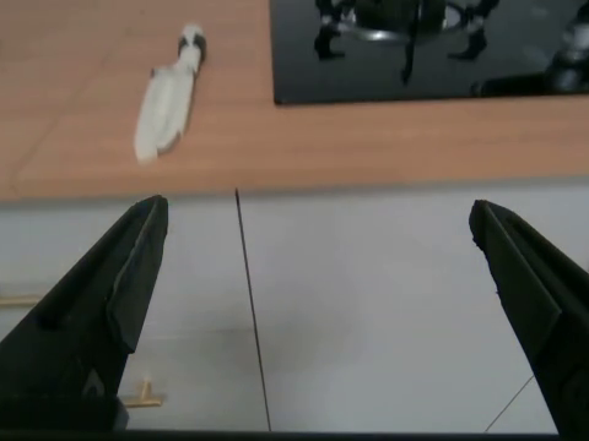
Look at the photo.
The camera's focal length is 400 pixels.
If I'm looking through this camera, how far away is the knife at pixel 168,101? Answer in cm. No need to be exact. About 32 cm
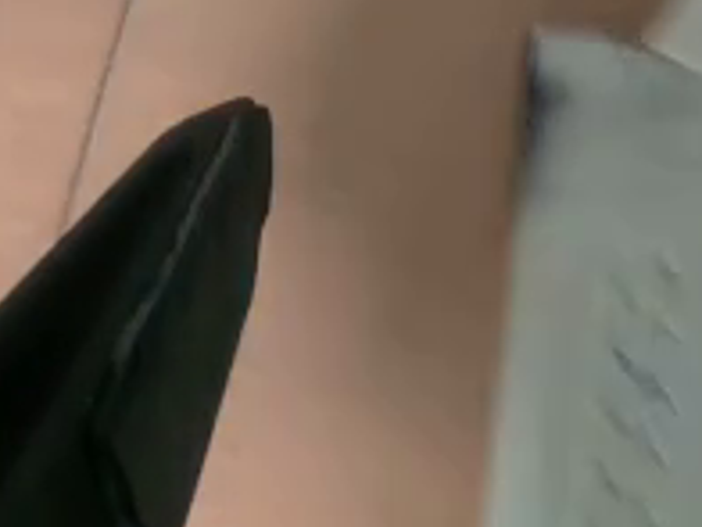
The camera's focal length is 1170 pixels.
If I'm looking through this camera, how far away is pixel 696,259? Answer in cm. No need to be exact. About 17 cm
